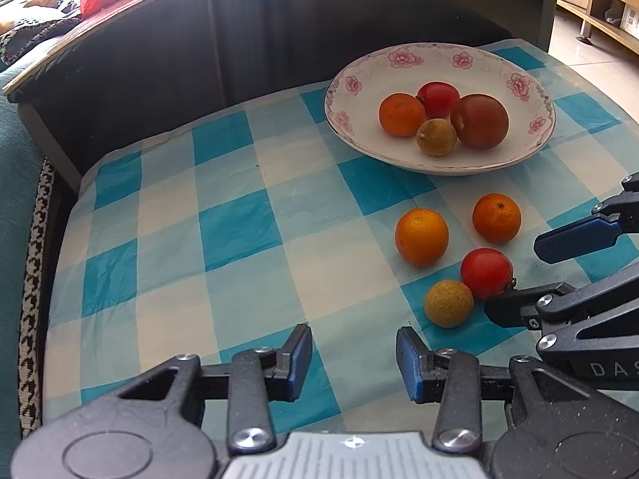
Query: If someone looks at this photo as it is, which side, left or right, should they search for the flowered white plate at x=525, y=82?
Result: Right.
Query: Scanning this photo from top to bottom, which do you reach first, the large reddish-brown fruit at x=480, y=121 or the tan longan?
Result: The large reddish-brown fruit.
